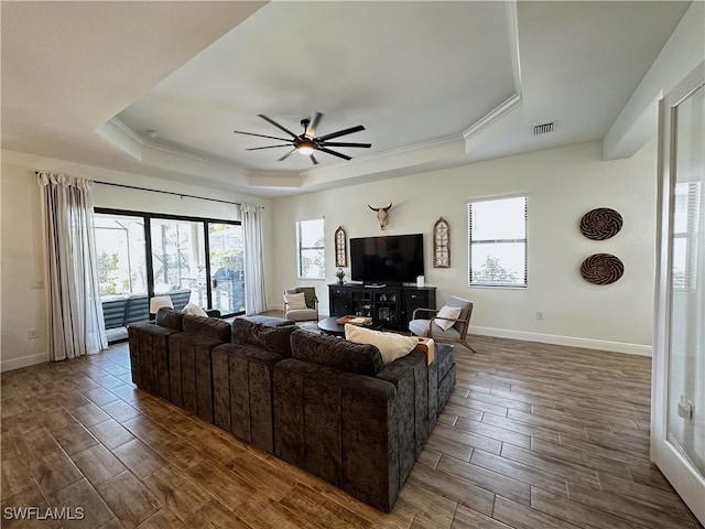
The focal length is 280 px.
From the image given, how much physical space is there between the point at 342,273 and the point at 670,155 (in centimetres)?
465

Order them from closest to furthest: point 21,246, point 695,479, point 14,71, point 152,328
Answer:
point 695,479 → point 14,71 → point 152,328 → point 21,246

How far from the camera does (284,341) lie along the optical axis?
212 centimetres

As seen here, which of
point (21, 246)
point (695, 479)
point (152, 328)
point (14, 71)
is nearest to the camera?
point (695, 479)

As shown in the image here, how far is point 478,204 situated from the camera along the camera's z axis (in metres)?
4.85

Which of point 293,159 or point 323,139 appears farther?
point 293,159

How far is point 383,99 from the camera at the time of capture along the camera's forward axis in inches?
129

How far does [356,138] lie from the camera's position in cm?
438

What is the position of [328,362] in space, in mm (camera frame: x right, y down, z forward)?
(-154, 635, 1847)

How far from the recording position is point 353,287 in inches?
218

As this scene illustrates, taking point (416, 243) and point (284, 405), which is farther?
point (416, 243)

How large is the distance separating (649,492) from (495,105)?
3.70m

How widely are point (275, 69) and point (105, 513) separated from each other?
137 inches

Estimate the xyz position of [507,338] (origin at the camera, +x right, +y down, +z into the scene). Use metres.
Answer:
(2.50, 1.20, 4.58)

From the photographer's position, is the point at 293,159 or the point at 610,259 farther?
the point at 293,159

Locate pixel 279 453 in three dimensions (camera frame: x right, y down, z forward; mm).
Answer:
(-519, 1337, 2006)

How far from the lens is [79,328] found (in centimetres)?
415

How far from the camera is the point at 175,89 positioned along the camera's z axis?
9.66 ft

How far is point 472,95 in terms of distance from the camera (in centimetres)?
321

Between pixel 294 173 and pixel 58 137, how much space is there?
139 inches

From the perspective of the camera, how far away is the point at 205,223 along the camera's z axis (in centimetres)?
598

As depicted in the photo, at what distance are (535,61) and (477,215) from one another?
285 cm

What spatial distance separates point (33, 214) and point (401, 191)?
562 cm
